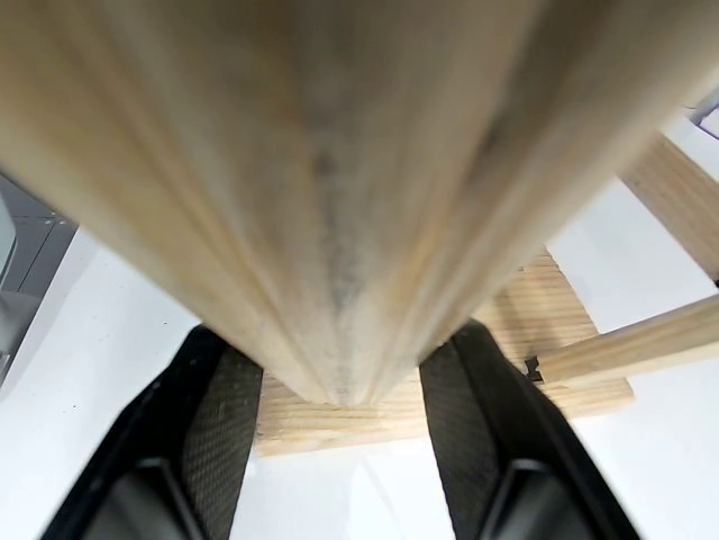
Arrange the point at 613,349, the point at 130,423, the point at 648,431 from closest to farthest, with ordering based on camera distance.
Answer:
1. the point at 130,423
2. the point at 613,349
3. the point at 648,431

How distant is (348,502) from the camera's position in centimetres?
16.5

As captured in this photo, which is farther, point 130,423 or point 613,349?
point 613,349

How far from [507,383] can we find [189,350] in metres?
0.061

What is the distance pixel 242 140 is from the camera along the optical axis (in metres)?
0.038

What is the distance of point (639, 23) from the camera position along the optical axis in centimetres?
3.0

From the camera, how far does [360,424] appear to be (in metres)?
0.157

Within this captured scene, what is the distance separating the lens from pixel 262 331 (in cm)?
6.5

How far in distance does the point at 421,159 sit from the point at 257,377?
0.066m

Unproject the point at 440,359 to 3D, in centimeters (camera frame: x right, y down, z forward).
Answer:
(1.9, 1.5, 7.4)

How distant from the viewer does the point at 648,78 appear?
1.39 inches

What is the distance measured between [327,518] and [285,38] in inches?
7.17

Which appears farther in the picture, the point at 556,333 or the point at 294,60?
the point at 556,333

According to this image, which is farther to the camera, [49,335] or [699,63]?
[49,335]

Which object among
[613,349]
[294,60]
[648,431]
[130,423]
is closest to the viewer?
[294,60]

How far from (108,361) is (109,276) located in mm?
64

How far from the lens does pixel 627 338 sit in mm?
152

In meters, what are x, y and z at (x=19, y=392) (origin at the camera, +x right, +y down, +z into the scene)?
(-0.185, 0.057, 0.186)

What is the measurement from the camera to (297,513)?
0.159 metres

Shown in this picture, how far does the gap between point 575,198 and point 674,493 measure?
238mm

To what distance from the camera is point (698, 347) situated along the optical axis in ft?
0.415

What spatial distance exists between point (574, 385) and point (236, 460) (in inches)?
7.25

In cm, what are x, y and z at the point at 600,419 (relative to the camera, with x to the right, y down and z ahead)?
(15.1, 7.9, 20.9)
